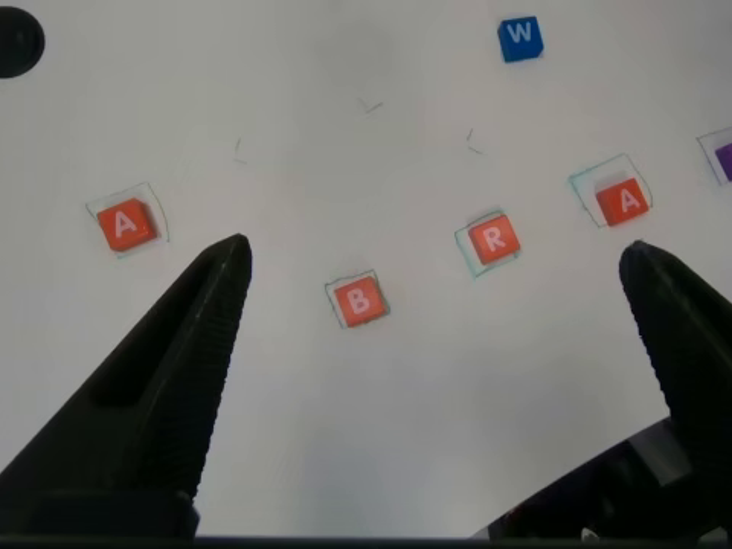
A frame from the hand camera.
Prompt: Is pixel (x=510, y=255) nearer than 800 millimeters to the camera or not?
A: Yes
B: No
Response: A

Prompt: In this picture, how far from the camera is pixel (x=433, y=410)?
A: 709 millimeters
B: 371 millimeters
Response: B

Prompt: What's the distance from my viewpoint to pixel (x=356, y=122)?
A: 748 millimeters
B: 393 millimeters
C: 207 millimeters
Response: B

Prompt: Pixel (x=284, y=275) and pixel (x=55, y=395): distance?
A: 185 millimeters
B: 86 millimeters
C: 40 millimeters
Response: A

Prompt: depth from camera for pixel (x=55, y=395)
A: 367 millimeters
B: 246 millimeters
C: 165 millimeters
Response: A

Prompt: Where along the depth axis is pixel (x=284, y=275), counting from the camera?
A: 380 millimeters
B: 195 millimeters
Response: A

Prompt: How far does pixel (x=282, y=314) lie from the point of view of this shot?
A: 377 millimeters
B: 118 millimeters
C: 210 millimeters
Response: A

